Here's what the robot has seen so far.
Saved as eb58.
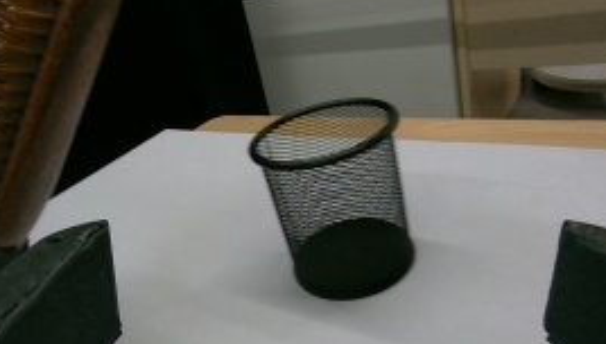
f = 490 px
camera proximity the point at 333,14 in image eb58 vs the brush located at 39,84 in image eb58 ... the brush located at 39,84 in image eb58
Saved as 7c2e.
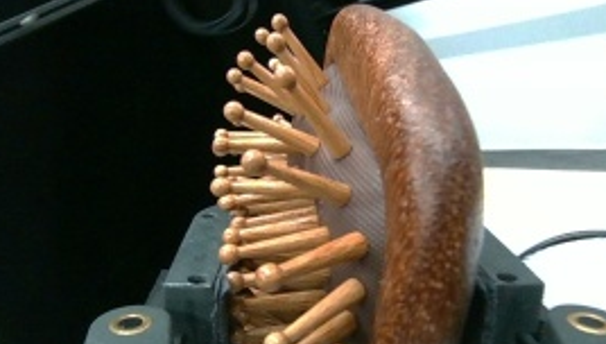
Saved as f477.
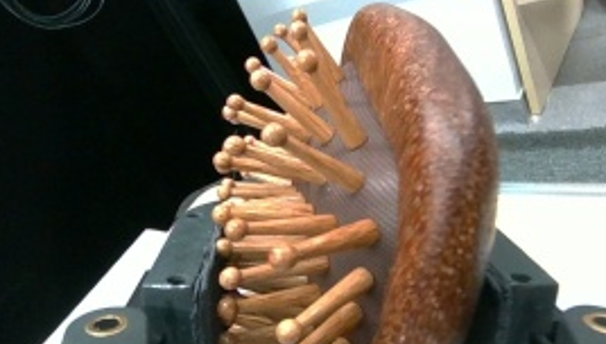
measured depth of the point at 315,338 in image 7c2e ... 0.076 m
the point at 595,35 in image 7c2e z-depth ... 1.280 m
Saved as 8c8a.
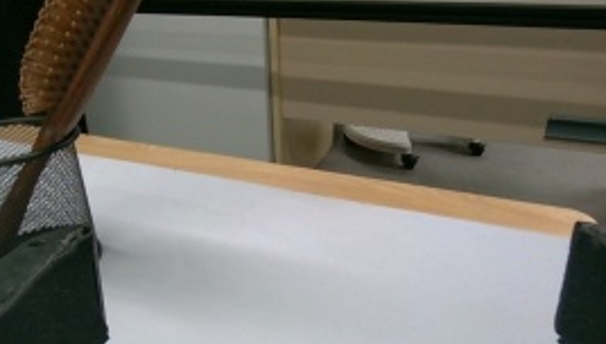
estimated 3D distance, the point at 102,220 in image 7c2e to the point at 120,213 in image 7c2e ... 0.051 m
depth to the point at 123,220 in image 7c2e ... 1.312 m
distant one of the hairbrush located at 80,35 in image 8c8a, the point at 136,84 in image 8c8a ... the point at 136,84 in image 8c8a
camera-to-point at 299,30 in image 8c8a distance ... 1.471 m
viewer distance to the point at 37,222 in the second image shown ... 1.161 m
